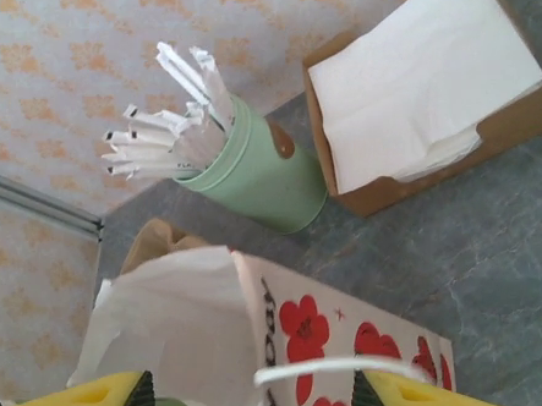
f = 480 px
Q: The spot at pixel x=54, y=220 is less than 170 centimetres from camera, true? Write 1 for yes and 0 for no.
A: 1
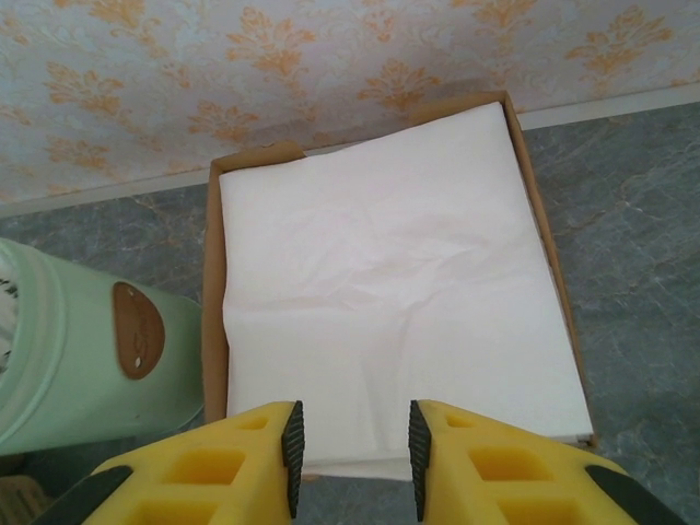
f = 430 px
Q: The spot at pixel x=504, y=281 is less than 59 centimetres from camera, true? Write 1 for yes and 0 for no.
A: 1
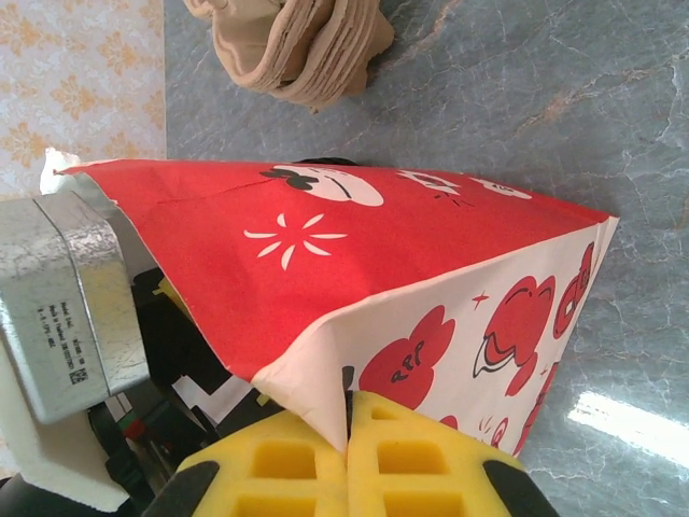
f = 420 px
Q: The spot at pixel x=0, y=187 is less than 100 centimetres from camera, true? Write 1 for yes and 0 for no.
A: 1
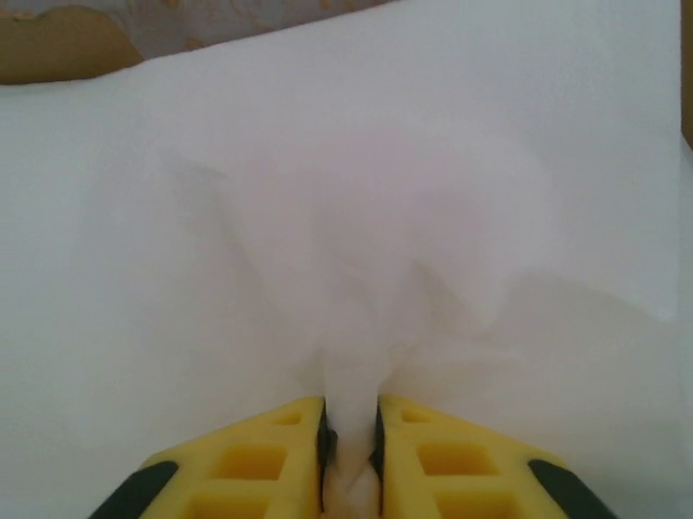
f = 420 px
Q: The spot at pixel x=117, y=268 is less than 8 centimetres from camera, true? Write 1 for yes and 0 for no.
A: 0
